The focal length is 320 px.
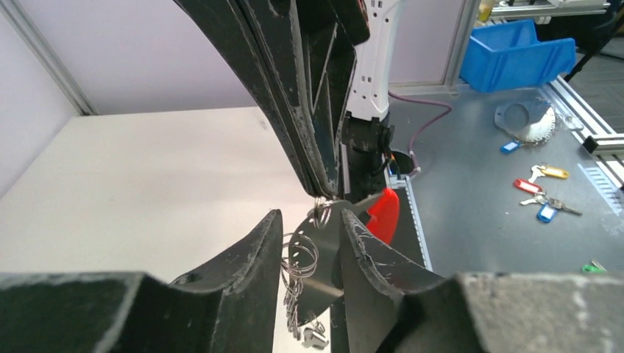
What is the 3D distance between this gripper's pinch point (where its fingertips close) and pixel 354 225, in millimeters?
35

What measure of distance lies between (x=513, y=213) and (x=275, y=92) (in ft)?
1.880

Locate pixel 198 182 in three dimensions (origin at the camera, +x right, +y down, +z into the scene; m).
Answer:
(-0.243, 0.011, 0.664)

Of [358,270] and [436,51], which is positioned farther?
[436,51]

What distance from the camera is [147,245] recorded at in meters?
0.568

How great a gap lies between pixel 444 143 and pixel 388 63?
0.291 metres

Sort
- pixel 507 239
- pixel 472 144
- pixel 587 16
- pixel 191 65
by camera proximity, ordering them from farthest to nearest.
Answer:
pixel 587 16 → pixel 191 65 → pixel 472 144 → pixel 507 239

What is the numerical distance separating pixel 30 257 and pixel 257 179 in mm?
429

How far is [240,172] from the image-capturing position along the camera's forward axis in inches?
26.60

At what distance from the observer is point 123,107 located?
2.971 ft

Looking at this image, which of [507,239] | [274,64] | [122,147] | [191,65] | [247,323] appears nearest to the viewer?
[247,323]

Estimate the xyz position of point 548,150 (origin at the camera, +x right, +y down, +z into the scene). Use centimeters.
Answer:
(48.9, -5.7, 65.2)

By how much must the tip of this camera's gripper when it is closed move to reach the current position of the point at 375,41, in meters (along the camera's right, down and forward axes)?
(0.091, -0.214, 0.305)

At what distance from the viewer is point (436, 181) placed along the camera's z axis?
2.024 ft

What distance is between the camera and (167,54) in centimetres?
79.1

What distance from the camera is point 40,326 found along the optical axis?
3.1 centimetres

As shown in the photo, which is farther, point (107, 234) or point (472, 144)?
point (472, 144)

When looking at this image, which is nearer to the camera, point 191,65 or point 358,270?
point 358,270

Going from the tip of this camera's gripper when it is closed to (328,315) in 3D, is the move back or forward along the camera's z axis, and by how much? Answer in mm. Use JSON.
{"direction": "forward", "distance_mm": 320}

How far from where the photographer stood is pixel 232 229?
580 millimetres

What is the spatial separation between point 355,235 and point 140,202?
643mm

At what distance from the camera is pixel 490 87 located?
0.778 meters

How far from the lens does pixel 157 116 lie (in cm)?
83.5

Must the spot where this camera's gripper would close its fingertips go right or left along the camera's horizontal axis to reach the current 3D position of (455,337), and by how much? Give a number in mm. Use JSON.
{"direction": "right", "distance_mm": 17}

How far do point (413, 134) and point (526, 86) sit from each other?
0.357 metres

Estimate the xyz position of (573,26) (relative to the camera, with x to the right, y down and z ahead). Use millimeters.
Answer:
(944, -551, 1139)

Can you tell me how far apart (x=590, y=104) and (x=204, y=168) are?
2499 mm
